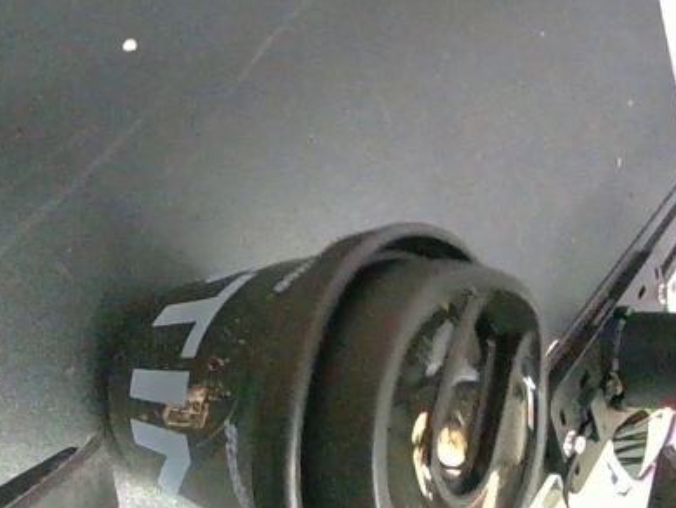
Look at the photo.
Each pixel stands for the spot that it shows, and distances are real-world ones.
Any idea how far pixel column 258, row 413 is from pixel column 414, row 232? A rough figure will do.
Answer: About 2 inches apart.
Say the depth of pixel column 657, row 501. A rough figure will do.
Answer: The camera is 4 inches from pixel column 657, row 501.
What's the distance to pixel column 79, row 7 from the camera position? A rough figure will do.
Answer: About 8 inches from the camera.
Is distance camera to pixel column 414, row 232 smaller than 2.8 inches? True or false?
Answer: False
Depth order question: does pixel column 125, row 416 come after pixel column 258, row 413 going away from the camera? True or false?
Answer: True
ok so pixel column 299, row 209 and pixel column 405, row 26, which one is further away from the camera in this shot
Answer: Probably pixel column 405, row 26.
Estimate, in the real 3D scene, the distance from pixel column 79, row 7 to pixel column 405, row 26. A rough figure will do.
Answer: It's about 6 inches.
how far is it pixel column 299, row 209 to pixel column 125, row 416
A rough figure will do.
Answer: Approximately 4 inches.
